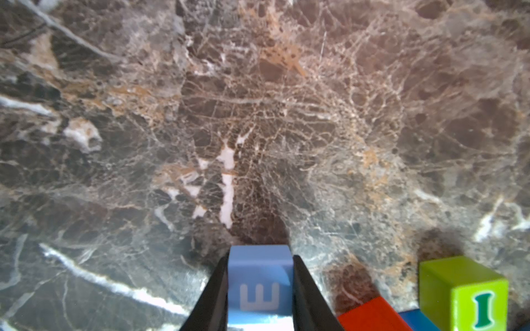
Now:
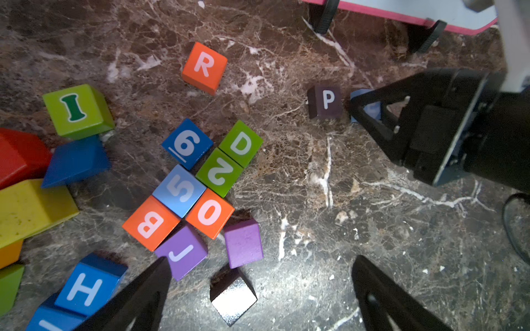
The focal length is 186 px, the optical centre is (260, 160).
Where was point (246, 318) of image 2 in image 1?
out of view
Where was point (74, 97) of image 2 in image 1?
[488, 296]
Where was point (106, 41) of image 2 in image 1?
[492, 183]
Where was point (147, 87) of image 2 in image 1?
[515, 254]
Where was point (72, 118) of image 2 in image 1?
[477, 325]
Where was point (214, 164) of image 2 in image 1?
out of view
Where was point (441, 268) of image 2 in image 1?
out of view
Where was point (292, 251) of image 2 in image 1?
out of view
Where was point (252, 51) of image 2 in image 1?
out of view
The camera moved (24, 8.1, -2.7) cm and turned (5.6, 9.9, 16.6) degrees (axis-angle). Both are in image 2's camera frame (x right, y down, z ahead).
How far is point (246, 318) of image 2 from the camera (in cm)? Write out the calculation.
Match in image 1: out of view, so can't triangulate
Estimated depth ≈ 17.4 cm
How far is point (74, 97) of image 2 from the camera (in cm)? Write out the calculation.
Match in image 1: (488, 296)
Lens distortion: small, but non-square pixels can throw off triangulation
Estimated depth ≈ 13.1 cm
